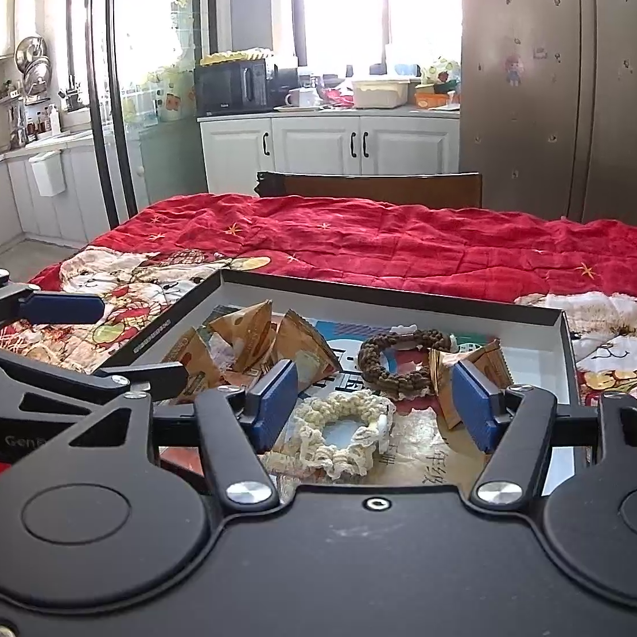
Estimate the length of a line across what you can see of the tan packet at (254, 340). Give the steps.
Actual size ≈ 4.0 cm
Opposite edges: (237, 311), (264, 356)
Size in the image = √((264 - 237)² + (356 - 311)²) = 52 px
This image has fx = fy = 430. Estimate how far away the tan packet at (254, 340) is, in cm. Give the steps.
Depth = focal length · actual size / size in the image = 430 · 4.0 / 52 = 33.1 cm
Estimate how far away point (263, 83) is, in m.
1.864
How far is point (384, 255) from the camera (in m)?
0.507
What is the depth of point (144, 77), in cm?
178.4
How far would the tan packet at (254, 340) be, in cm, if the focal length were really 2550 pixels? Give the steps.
Depth = focal length · actual size / size in the image = 2550 · 4.0 / 52 = 196.2 cm
